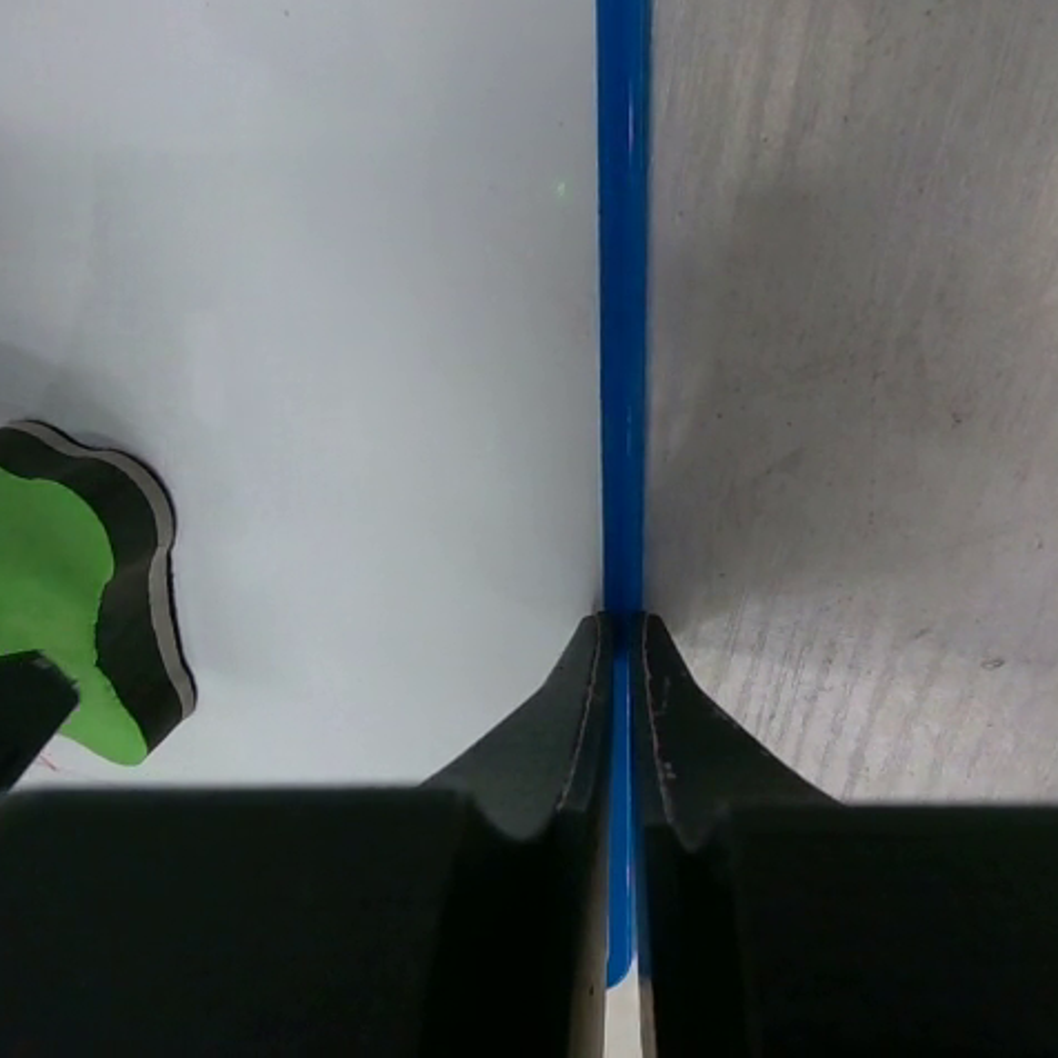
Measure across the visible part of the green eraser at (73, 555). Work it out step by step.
Physical size ≈ 7.2 cm
Edge pixels: (22, 423), (150, 750)
Size in the image = sqrt((150 - 22)^2 + (750 - 423)^2) = 351 px
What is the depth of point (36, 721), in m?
0.146
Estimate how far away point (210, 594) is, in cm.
18.3
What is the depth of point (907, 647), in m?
0.140
